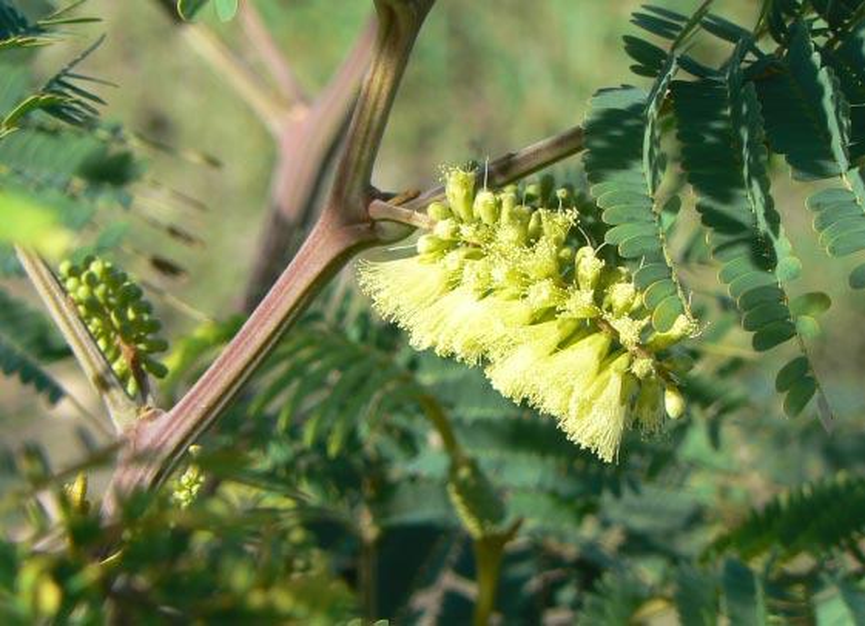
the green leaflet at (x=742, y=208) z distance from camera = 0.322 meters
the green flower bud at (x=460, y=193) z-depth = 0.323 meters
range to the thin green stem at (x=233, y=361) = 0.330 meters
camera depth of the cluster of flower bud at (x=532, y=310) = 0.318 meters
sensor-to-pixel (x=504, y=363) distance = 0.323 meters
the green flower bud at (x=460, y=193) / the green leaflet at (x=742, y=208) distance = 0.046 meters
